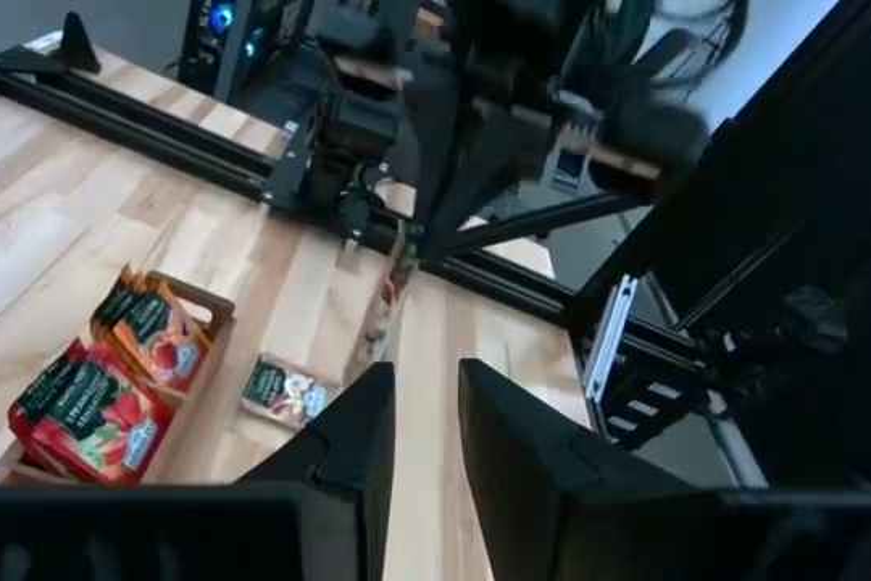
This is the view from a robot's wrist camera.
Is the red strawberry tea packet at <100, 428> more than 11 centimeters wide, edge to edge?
No
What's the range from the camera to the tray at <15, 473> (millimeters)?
The tray at <15, 473> sits about 275 millimeters away.
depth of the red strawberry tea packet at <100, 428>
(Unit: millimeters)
299 millimeters from the camera.
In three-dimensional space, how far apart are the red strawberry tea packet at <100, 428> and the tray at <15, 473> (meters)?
Looks like 0.04 meters.
